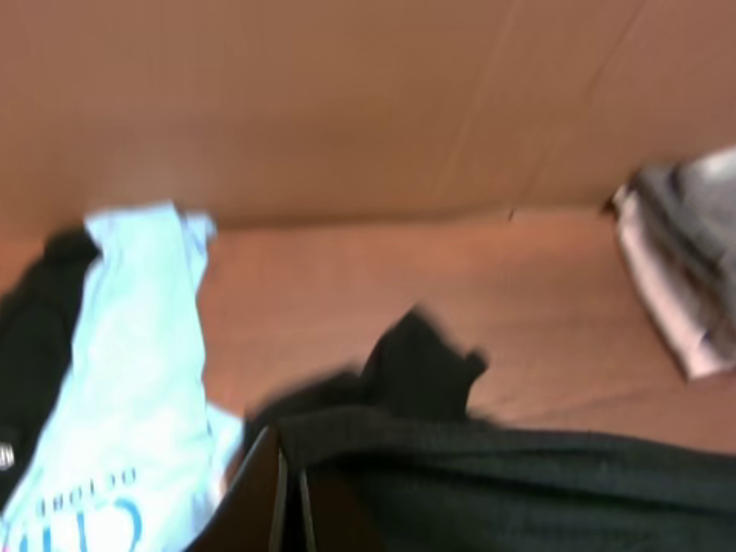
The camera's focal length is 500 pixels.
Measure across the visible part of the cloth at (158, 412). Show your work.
Physical span: about 20.2 cm
Edges: (67, 377), (238, 444)
Span in the image = sqrt((238 - 67)^2 + (444 - 377)^2) = 184 px
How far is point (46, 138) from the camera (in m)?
0.53
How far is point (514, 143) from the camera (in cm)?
60.6
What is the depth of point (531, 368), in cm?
59.6
